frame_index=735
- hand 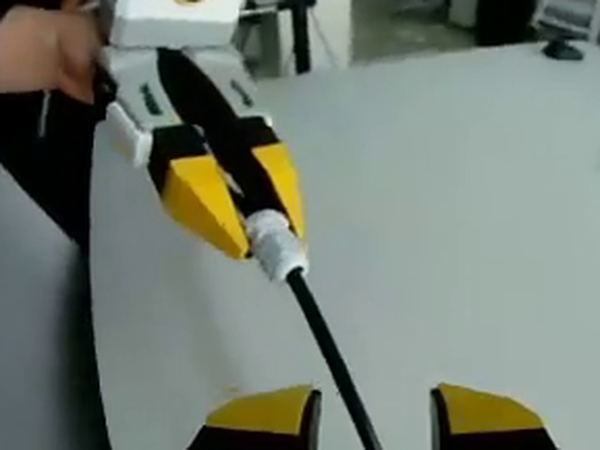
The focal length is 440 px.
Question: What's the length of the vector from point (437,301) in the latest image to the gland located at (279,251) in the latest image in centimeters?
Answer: Around 19 centimetres, point to point.

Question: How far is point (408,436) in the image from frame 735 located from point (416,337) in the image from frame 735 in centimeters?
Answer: About 8 centimetres, straight-line.

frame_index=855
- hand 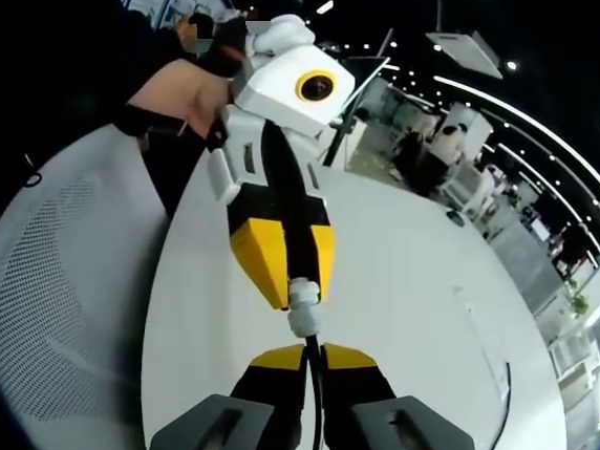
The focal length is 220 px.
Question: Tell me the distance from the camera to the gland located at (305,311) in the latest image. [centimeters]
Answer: Depth: 11 centimetres.

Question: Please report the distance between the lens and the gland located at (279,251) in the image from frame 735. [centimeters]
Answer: Roughly 17 centimetres.

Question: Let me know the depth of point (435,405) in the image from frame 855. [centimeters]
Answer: Close to 19 centimetres.

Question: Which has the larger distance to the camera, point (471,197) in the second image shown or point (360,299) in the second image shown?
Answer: Point (471,197) in the second image shown is deeper.

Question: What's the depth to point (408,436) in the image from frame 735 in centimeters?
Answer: Somewhere near 24 centimetres.

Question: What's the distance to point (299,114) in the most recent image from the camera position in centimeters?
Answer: 15 centimetres from the camera.

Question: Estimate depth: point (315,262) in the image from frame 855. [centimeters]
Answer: Maybe 13 centimetres.

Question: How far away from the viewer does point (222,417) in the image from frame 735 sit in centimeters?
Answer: Maybe 10 centimetres.

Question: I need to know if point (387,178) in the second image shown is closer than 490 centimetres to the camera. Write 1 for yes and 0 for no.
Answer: 1

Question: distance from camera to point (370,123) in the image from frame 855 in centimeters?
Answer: Looks like 470 centimetres.

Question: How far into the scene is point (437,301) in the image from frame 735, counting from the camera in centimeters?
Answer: It's about 32 centimetres away.

